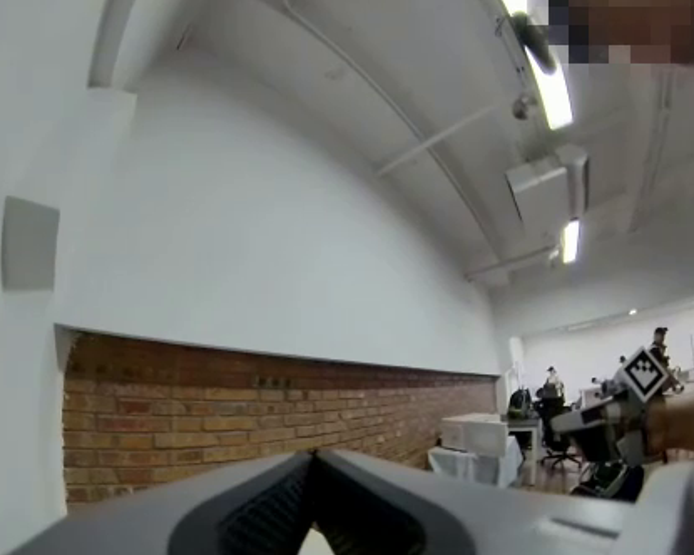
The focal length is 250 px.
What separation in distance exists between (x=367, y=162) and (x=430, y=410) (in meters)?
2.176

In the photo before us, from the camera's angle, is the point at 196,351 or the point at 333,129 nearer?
the point at 196,351

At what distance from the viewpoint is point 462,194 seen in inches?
99.12

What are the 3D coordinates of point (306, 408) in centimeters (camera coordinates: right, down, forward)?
(-17.8, 61.8, 106.2)

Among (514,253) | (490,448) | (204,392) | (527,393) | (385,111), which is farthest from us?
(514,253)

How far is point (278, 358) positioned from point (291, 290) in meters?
0.320

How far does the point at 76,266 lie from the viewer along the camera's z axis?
468 mm

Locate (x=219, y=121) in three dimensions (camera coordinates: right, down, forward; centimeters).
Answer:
(-57.4, -79.0, 106.5)

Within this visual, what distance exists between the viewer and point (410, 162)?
2226 mm

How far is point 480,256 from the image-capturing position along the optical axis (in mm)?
3734

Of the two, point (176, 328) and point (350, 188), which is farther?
point (350, 188)

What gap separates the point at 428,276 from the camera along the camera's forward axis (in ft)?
7.699

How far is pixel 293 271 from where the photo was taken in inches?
43.06

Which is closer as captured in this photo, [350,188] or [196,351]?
[196,351]

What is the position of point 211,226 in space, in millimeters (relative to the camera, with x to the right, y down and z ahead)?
(-492, -207, 857)

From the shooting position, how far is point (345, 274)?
1367mm

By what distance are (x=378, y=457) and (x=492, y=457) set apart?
2.785 ft

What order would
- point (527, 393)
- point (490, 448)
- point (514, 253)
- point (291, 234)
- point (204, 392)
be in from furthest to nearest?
point (514, 253) > point (527, 393) > point (490, 448) > point (291, 234) > point (204, 392)

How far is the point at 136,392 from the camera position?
578 millimetres

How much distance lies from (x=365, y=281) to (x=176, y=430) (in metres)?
1.214

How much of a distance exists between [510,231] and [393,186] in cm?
212.1

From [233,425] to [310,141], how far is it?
5.509 feet

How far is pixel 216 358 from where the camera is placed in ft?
2.753
